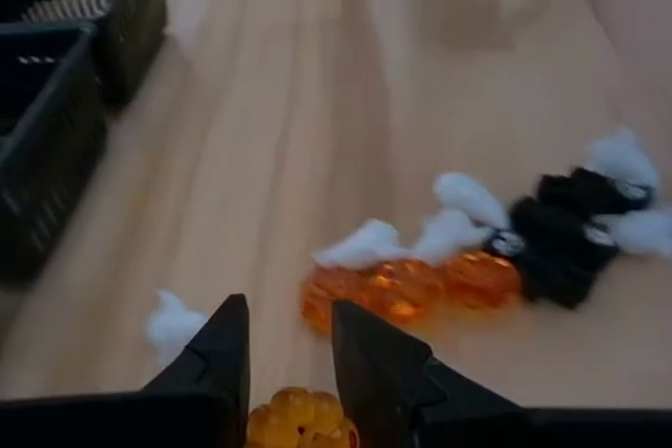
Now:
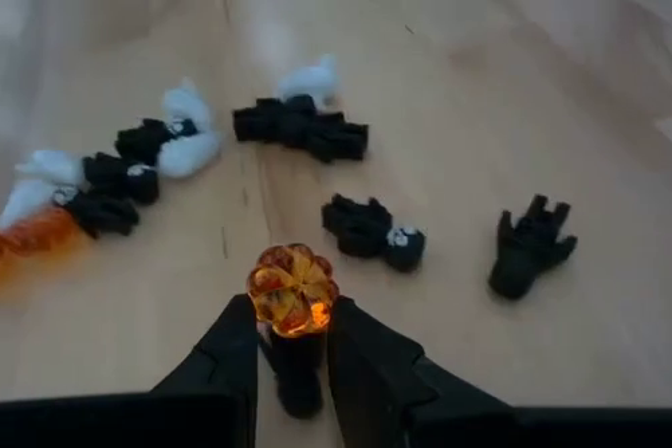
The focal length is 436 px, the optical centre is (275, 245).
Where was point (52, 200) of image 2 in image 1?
[489, 245]
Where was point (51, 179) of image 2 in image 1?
[470, 214]
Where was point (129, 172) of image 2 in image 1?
[591, 237]
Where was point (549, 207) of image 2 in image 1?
out of view
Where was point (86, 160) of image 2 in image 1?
[521, 204]
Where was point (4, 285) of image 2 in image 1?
[426, 327]
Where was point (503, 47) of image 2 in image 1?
out of view
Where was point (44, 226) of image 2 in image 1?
[489, 276]
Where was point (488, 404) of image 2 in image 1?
on the gripper
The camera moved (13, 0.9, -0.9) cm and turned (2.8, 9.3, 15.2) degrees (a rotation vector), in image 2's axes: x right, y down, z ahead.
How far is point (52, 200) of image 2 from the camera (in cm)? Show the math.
Match in image 1: (489, 245)
Lens distortion: small
Corrected for the turn = (489, 245) rotated by (-2.8, -9.3, -15.2) degrees = (403, 222)
Shift in x = 403 − 52 = 351 px
Pixels from centre = 403 − 275 = 128 px
Depth = (focal length × move right − pixels from centre × move ahead) ÷ shift = (436 × 13 − 128 × (-0.9)) ÷ 351 = (5668 − (-115.2)) ÷ 351 = 5783.2 ÷ 351 = 16.5 cm
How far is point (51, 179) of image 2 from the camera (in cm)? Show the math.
Match in image 1: (470, 214)
Lens distortion: small
Corrected for the turn = (470, 214) rotated by (-2.8, -9.3, -15.2) degrees = (379, 198)
Shift in x = 379 − 51 = 328 px
Pixels from centre = 379 − 275 = 104 px
Depth = (focal length × move right − pixels from centre × move ahead) ÷ shift = (436 × 13 − 104 × (-0.9)) ÷ 328 = (5668 − (-93.6)) ÷ 328 = 5761.6 ÷ 328 = 17.6 cm
